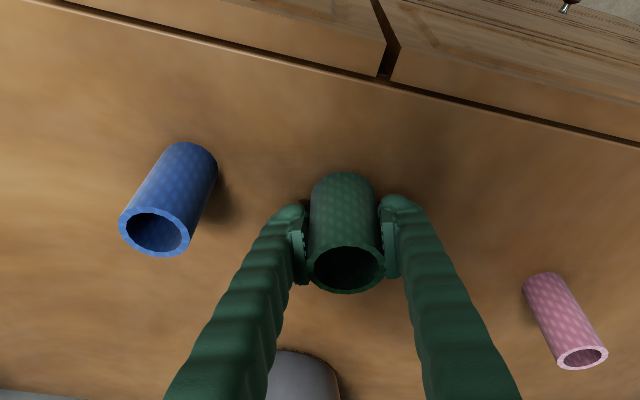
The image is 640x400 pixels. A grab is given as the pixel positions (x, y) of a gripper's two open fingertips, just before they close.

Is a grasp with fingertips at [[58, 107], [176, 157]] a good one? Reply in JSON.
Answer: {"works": false, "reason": "finger_hits_object"}

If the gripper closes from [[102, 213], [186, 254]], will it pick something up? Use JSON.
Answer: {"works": false, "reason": "misses"}

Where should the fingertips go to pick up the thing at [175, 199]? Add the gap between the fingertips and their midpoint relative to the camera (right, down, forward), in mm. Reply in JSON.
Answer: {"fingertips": [[123, 171], [221, 217]], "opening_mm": 58, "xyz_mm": [-83, -2, 213]}

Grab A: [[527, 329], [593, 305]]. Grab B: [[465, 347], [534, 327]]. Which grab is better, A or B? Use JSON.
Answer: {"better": "A", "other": "finger_hits_object"}

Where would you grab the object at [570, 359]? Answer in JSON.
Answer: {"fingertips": [[523, 330], [600, 306]]}

